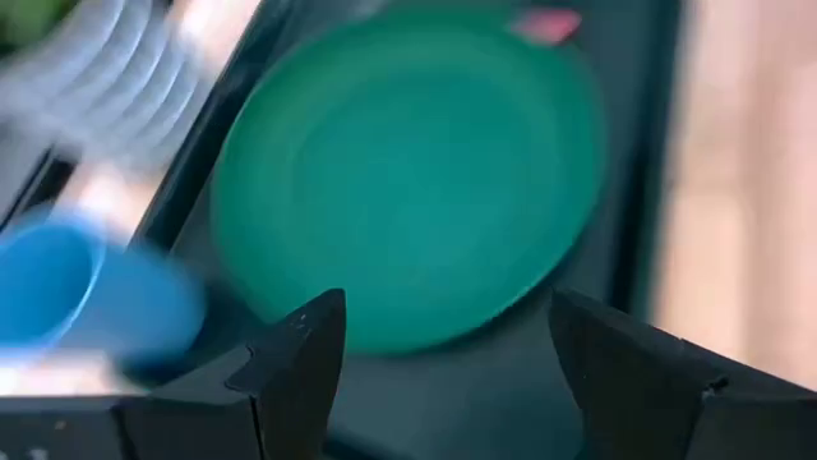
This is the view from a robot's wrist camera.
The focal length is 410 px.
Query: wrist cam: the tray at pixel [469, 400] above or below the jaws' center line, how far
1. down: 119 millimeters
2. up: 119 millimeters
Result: 1. down: 119 millimeters
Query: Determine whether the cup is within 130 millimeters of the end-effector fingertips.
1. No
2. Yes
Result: 1. No
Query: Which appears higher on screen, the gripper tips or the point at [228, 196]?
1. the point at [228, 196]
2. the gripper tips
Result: 1. the point at [228, 196]
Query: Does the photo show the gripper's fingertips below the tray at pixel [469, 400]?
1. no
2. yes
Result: 1. no
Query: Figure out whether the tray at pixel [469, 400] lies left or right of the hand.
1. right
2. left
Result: 1. right
